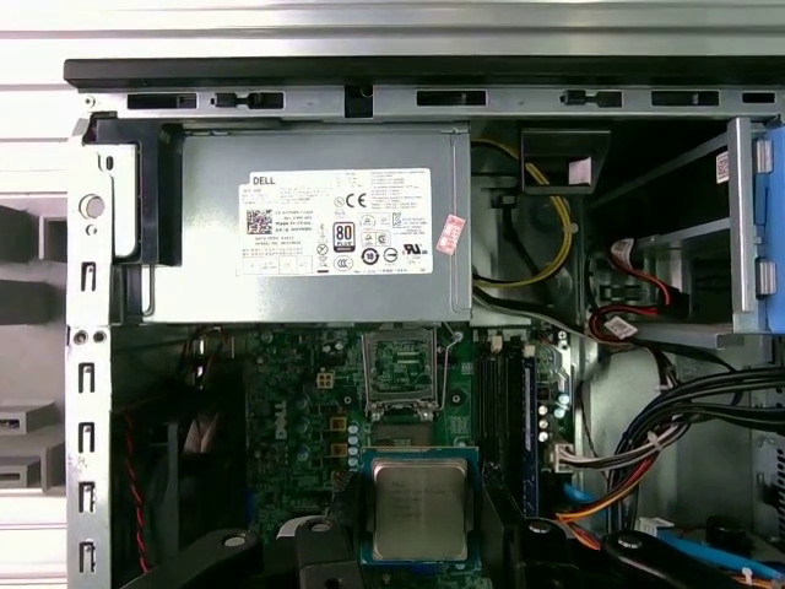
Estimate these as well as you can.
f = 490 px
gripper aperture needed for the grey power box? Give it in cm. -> 7.9 cm
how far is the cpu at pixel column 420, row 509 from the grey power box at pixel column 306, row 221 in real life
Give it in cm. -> 11.6 cm
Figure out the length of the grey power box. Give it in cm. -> 11.5 cm
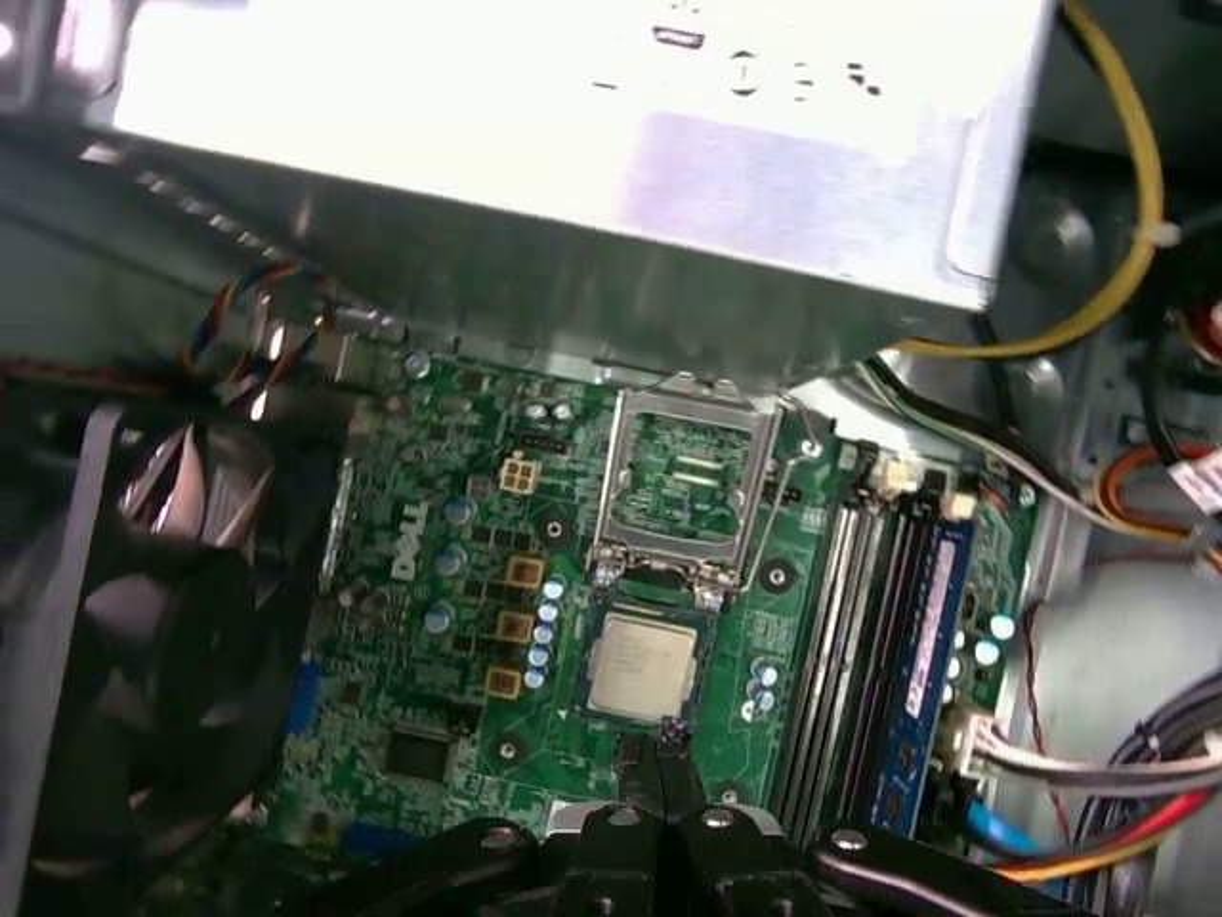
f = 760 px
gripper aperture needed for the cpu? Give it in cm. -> 3.3 cm
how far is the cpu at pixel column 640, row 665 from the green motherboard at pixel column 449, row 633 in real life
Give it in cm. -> 6.4 cm
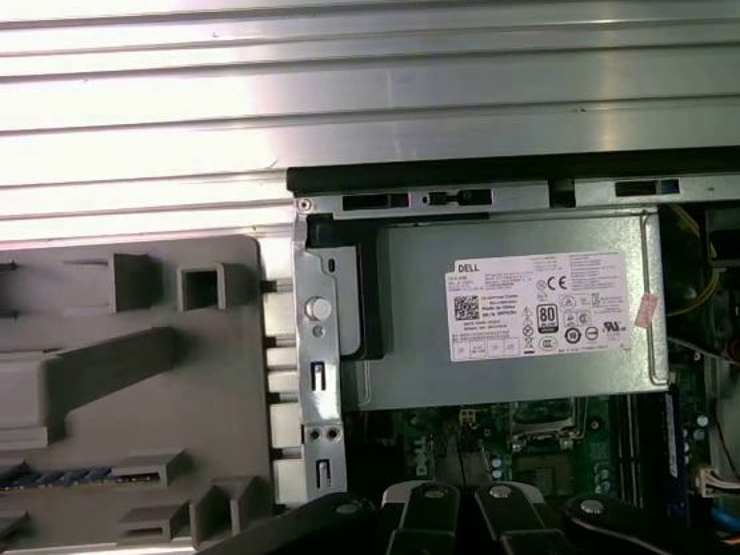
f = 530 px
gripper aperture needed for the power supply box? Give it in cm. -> 7.8 cm
